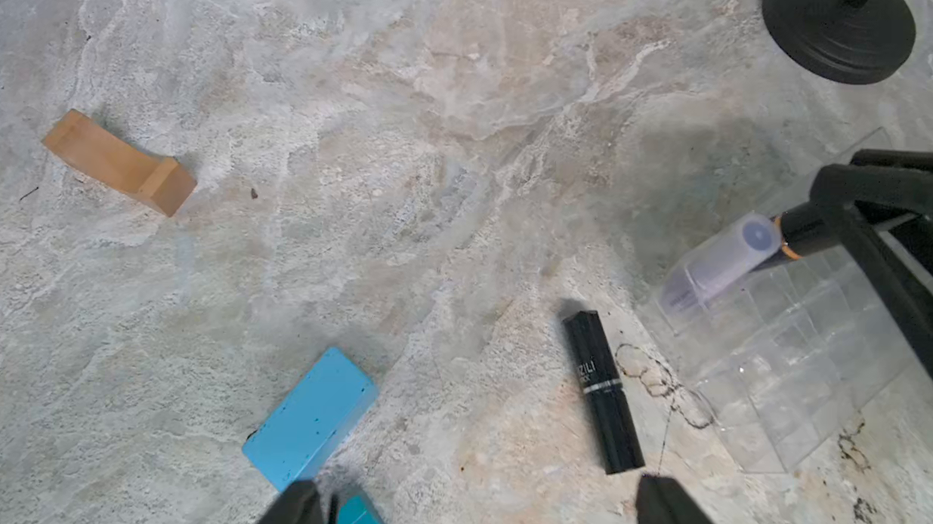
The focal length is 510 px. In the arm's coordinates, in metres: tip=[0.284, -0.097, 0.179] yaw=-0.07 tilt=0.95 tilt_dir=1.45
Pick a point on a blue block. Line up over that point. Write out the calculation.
Blue block: at (312, 422)
Going straight down, the gripper lands at: (456, 501)
Offset right in the image ≈ -0.067 m
Offset up in the image ≈ 0.030 m
Image right, in the arm's axes = (cos(yaw), sin(yaw)) = (cos(-0.07), sin(-0.07)) = (0.998, -0.070)
Image up, in the arm's axes = (-sin(yaw), cos(yaw)) = (0.070, 0.998)
Move = offset right × image right + offset up × image up = -0.067 × (0.998, -0.070) + 0.030 × (0.070, 0.998) = (-0.065, 0.035) m
New position = tip + move = (0.284, -0.097) + (-0.065, 0.035) = (0.219, -0.062) m
Distance to move = √((-0.065)² + 0.035²) = 0.074 m
Lined up before the move (within 0.02 m)? 0.074 ≥ 0.02, so no
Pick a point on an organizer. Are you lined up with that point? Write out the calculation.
Organizer: at (787, 374)
Going straight down, the gripper lands at: (456, 501)
Offset right in the image ≈ 0.185 m
Offset up in the image ≈ 0.058 m
Image right, in the arm's axes = (cos(yaw), sin(yaw)) = (cos(-0.07), sin(-0.07)) = (0.998, -0.070)
Image up, in the arm's axes = (-sin(yaw), cos(yaw)) = (0.070, 0.998)
Move = offset right × image right + offset up × image up = 0.185 × (0.998, -0.070) + 0.058 × (0.070, 0.998) = (0.189, 0.045) m
New position = tip + move = (0.284, -0.097) + (0.189, 0.045) = (0.473, -0.052) m
Distance to move = √(0.189² + 0.045²) = 0.194 m
Lined up (within 0.02 m)? 0.194 ≥ 0.02, so no
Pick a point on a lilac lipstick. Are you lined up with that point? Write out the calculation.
Lilac lipstick: at (721, 263)
Going straight down, the gripper lands at: (456, 501)
Offset right in the image ≈ 0.122 m
Offset up in the image ≈ 0.093 m
Image right, in the arm's axes = (cos(yaw), sin(yaw)) = (cos(-0.07), sin(-0.07)) = (0.998, -0.070)
Image up, in the arm's axes = (-sin(yaw), cos(yaw)) = (0.070, 0.998)
Move = offset right × image right + offset up × image up = 0.122 × (0.998, -0.070) + 0.093 × (0.070, 0.998) = (0.128, 0.084) m
New position = tip + move = (0.284, -0.097) + (0.128, 0.084) = (0.412, -0.013) m
Distance to move = √(0.128² + 0.084²) = 0.153 m
Lined up (within 0.02 m)? 0.153 ≥ 0.02, so no
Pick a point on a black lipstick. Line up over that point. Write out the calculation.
Black lipstick: at (798, 232)
Going straight down, the gripper lands at: (456, 501)
Offset right in the image ≈ 0.145 m
Offset up in the image ≈ 0.095 m
Image right, in the arm's axes = (cos(yaw), sin(yaw)) = (cos(-0.07), sin(-0.07)) = (0.998, -0.070)
Image up, in the arm's axes = (-sin(yaw), cos(yaw)) = (0.070, 0.998)
Move = offset right × image right + offset up × image up = 0.145 × (0.998, -0.070) + 0.095 × (0.070, 0.998) = (0.151, 0.085) m
New position = tip + move = (0.284, -0.097) + (0.151, 0.085) = (0.435, -0.012) m
Distance to move = √(0.151² + 0.085²) = 0.173 m
Lined up before the move (within 0.02 m)? 0.173 ≥ 0.02, so no
